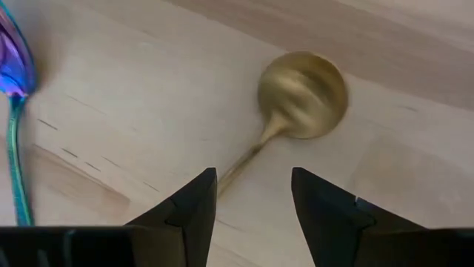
Q1. Reading the scene right to left like a line of text, which comes first, the long handle at (17, 100) or the gold spoon at (304, 100)?
A1. The gold spoon.

Q2. In this frame rotated by 180 degrees, is the long handle at (17, 100) to the left or right of the gold spoon at (304, 100)?
A2. Right.

Q3. Which side edge of the image, left or right, would the teal-handled spoon at (17, 66) reach if pushed sideways along the longest route out?
A3. Right.

Q4. To get the teal-handled spoon at (17, 66) centred in the shot as soon as possible, should the camera turn right or left?
A4. Left.

